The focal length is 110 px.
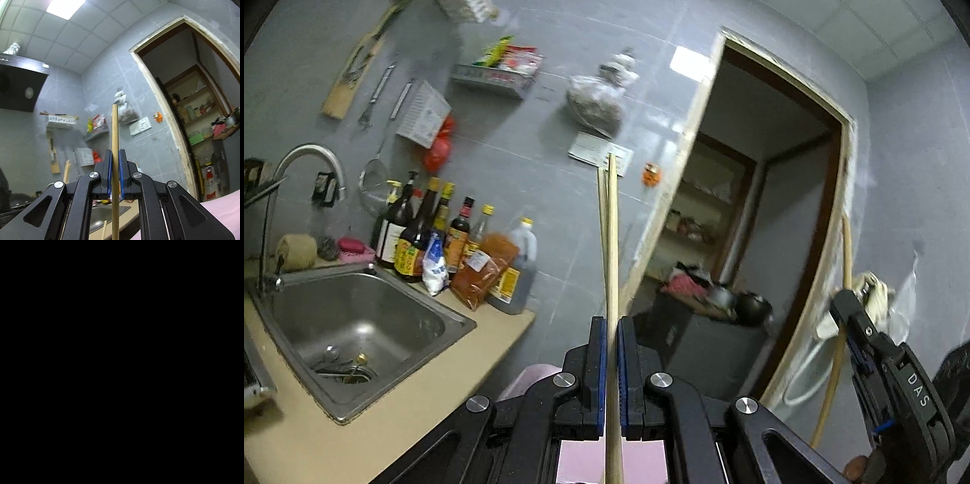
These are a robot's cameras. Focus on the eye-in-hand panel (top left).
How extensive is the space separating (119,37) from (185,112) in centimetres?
156.8

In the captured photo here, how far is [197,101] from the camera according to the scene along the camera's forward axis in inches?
65.28

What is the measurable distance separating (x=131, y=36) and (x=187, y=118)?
60.51 inches

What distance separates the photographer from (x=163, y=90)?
154.6cm

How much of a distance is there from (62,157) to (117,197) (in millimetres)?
889

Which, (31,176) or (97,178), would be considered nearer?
(97,178)

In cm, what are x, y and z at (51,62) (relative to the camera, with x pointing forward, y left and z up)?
(112.4, 86.5, 74.4)

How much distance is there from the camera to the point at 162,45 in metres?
1.26

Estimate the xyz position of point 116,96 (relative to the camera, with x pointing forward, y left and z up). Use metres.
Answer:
(0.918, 0.027, 0.191)

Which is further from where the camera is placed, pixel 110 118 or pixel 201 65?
pixel 201 65

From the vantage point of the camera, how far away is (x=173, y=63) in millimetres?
1670

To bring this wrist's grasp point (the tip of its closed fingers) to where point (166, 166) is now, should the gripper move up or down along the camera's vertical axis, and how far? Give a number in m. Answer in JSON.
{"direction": "down", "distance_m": 0.270}

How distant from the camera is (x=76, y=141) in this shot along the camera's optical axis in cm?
98.6

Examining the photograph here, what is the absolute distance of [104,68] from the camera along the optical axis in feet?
3.89

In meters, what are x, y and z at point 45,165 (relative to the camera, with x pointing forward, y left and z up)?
(0.661, 0.553, -0.334)

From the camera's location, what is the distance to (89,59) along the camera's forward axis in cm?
131.7

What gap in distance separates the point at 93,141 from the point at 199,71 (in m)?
2.08

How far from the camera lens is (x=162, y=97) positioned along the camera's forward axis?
2.550 feet

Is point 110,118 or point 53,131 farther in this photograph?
point 110,118

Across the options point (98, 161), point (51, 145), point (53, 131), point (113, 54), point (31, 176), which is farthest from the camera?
point (113, 54)

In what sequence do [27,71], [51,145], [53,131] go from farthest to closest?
[53,131], [51,145], [27,71]

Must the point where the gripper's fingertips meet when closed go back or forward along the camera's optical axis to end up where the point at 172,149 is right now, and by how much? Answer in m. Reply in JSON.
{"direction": "forward", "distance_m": 0.546}

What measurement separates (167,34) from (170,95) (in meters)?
1.34

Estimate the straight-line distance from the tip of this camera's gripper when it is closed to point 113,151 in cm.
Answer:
1.9

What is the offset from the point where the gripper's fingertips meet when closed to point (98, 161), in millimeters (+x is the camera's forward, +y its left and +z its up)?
(834, 185, -330)

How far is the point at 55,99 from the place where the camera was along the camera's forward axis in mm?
993

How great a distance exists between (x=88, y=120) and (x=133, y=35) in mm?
1076
